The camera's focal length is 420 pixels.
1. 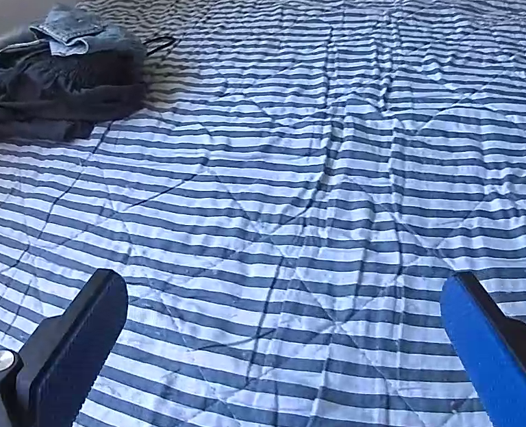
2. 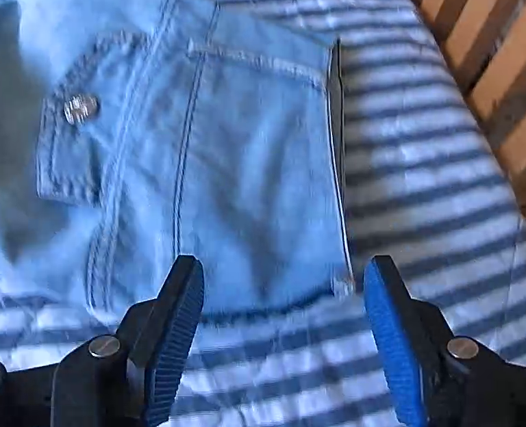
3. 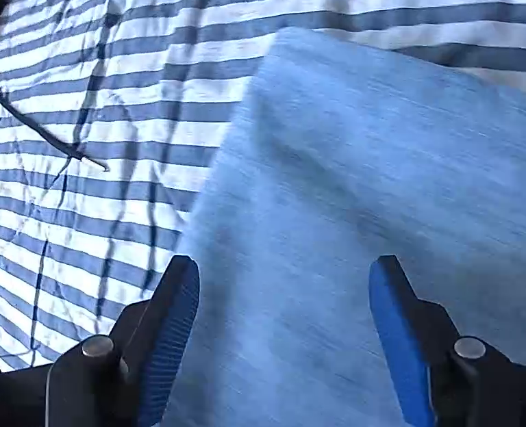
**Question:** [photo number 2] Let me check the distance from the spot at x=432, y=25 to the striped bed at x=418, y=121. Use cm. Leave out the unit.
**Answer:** 14.5

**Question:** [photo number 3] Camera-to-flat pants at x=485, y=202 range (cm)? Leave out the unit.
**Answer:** 13.9

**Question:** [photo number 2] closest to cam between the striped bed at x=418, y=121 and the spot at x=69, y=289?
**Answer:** spot at x=69, y=289

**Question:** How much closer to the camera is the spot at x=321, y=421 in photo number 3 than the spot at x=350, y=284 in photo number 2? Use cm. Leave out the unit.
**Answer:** 6.8

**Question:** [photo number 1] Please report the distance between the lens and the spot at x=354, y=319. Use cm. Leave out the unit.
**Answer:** 29.1

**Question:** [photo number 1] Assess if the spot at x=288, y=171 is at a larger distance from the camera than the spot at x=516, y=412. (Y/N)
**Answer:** Y

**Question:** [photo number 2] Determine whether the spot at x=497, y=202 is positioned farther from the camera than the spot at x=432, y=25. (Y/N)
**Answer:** N

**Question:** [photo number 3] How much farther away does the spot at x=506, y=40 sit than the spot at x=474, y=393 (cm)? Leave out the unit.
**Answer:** 7.1

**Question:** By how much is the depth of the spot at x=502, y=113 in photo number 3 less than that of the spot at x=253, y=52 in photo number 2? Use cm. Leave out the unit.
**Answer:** 10.8

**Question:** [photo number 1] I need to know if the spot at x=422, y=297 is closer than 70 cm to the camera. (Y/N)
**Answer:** Y

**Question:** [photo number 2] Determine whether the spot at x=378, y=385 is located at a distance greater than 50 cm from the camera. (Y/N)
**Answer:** N

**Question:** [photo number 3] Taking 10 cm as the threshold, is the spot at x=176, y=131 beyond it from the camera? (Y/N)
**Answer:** Y

